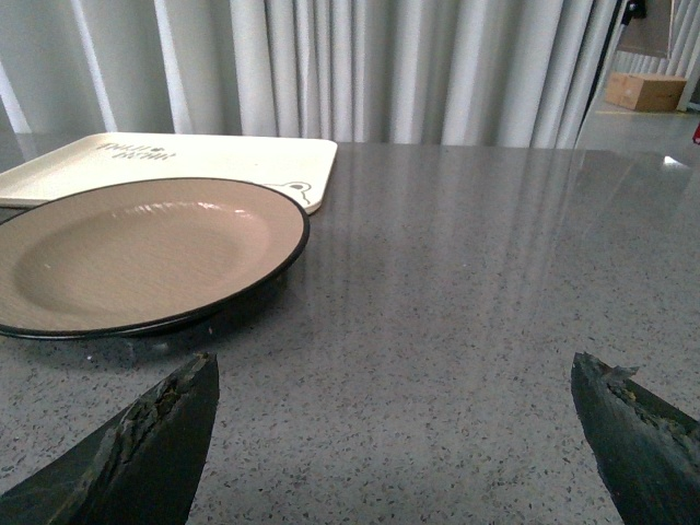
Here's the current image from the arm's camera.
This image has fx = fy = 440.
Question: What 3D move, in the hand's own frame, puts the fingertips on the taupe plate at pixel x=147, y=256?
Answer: left: 16.6 centimetres, down: 9.1 centimetres, forward: 21.9 centimetres

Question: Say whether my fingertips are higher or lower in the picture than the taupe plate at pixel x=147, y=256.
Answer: lower

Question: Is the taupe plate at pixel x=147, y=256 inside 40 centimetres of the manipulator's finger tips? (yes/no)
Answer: yes

